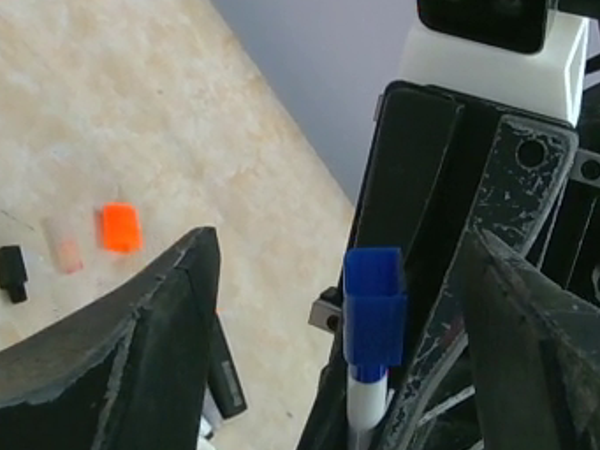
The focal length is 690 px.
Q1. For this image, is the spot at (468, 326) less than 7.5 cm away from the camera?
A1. No

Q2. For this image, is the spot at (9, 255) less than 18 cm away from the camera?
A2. No

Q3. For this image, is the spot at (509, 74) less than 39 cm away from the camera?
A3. Yes

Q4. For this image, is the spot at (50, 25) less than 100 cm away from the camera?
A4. Yes

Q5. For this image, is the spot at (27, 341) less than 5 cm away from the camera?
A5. No

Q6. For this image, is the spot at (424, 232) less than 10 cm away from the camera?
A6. No

